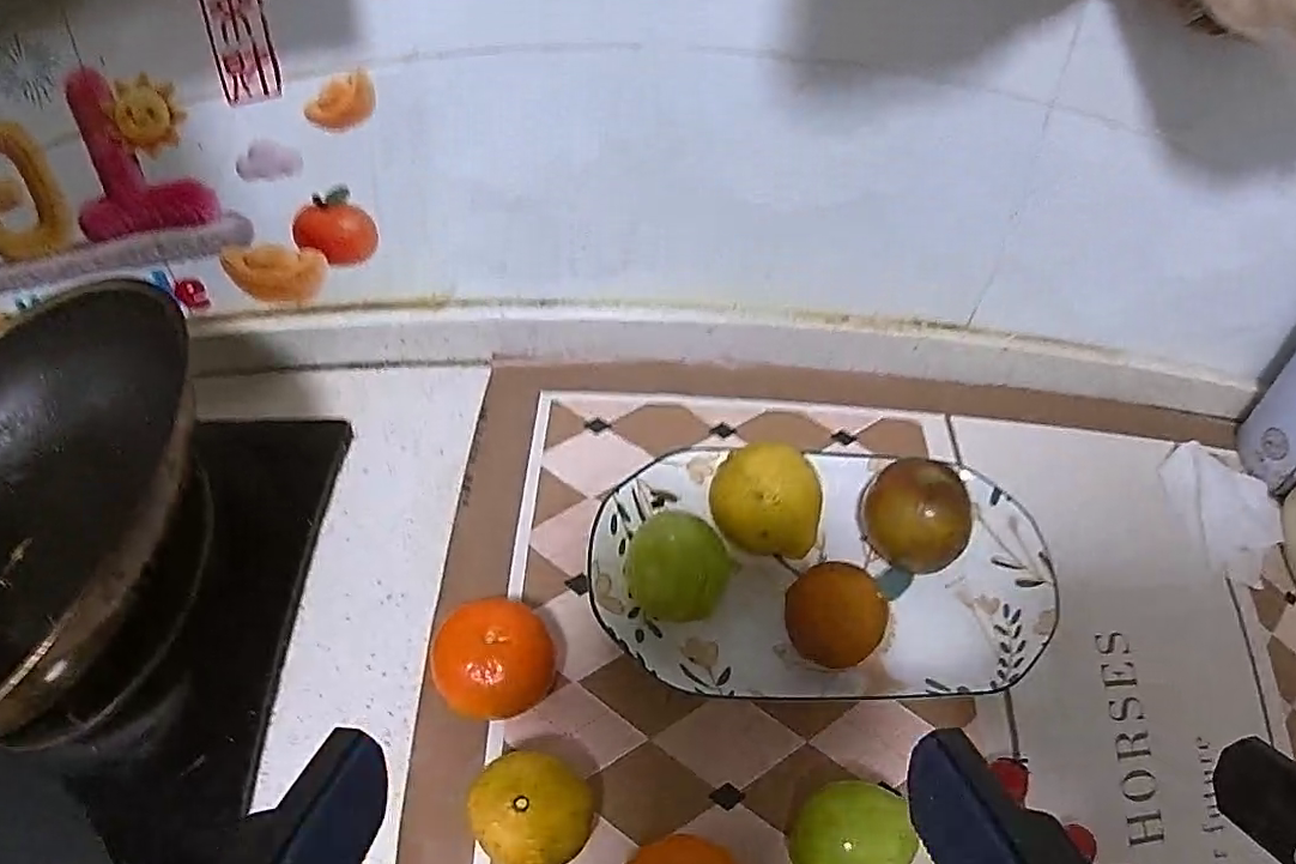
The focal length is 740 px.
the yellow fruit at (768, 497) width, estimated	6.0 cm.
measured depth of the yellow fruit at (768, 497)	37.5 cm.
